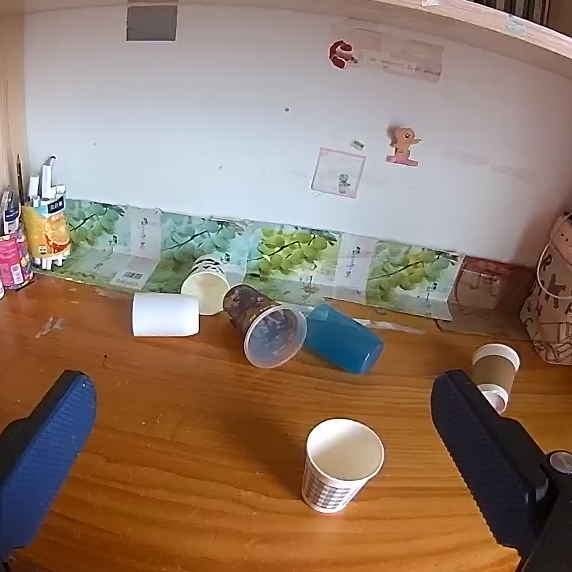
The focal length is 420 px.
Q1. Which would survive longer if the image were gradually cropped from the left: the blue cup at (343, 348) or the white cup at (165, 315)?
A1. the blue cup

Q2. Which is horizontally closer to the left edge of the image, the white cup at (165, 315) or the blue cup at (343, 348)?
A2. the white cup

